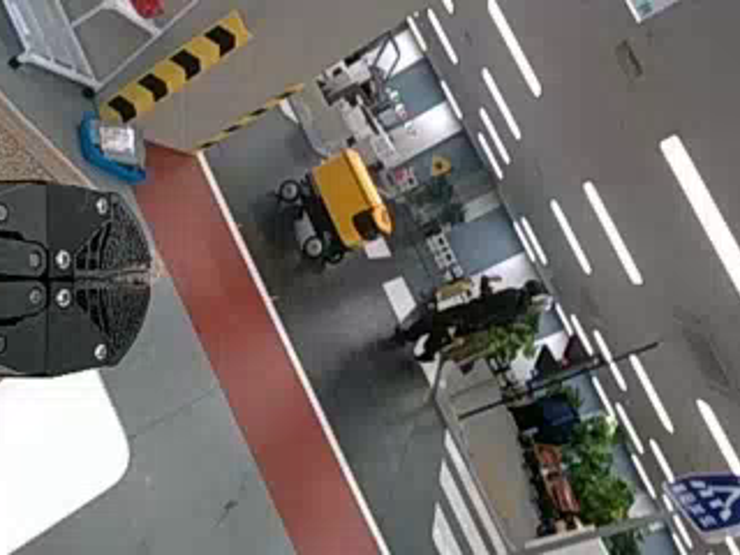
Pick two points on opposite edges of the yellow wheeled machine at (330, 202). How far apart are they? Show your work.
Physical size ≈ 74.8 cm
Edge pixels: (313, 169), (355, 249)
Size in pixels = √((355 − 313)² + (249 − 169)²) = 90 px
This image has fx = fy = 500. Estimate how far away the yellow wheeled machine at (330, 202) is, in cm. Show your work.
Depth = focal length × physical size ÷ size in pixels = 500 × 74.8 ÷ 90 = 415.6 cm
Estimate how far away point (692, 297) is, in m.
4.39
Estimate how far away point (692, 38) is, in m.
2.63
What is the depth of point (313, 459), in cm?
275.7
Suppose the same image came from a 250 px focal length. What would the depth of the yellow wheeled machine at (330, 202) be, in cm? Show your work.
Depth = focal length × physical size ÷ size in pixels = 250 × 74.8 ÷ 90 = 207.8 cm
